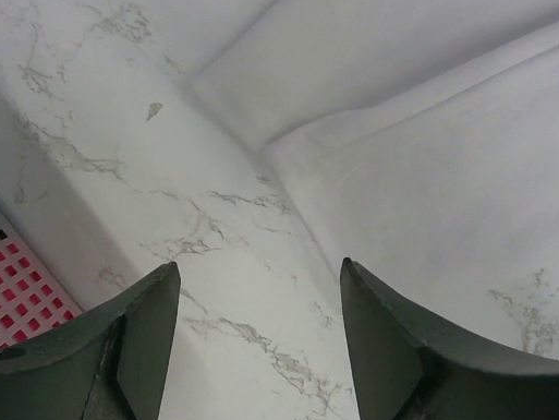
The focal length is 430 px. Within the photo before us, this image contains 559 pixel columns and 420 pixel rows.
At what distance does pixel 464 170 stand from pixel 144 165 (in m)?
0.167

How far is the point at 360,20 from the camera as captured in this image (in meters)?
0.194

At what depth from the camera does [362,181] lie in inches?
8.64

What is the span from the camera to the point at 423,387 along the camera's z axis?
0.074m

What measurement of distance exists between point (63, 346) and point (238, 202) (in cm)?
16.3

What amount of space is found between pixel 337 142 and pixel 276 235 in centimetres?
6.1

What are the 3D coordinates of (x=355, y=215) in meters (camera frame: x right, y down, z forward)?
(0.040, 0.003, 0.226)

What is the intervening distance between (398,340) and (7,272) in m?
0.228

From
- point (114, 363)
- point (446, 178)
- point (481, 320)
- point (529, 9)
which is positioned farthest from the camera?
point (481, 320)

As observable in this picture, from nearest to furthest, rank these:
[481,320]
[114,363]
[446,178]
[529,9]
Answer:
[114,363], [529,9], [446,178], [481,320]

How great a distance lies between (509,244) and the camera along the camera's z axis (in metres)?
0.217

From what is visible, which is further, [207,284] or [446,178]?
[207,284]

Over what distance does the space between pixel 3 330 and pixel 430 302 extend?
0.731 feet

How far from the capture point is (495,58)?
0.625ft

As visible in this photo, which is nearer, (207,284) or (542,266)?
(542,266)

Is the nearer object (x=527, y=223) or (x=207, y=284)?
(x=527, y=223)

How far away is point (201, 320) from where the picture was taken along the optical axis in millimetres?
267

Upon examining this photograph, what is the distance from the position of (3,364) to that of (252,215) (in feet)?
0.584

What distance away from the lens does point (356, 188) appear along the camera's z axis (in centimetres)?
22.1

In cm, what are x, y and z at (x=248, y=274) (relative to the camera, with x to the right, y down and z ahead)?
(-1.8, 3.8, 24.9)

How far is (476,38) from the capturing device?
18.9cm

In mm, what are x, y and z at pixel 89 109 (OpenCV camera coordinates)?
(-105, -55, 232)

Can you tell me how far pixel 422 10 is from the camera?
18.9cm
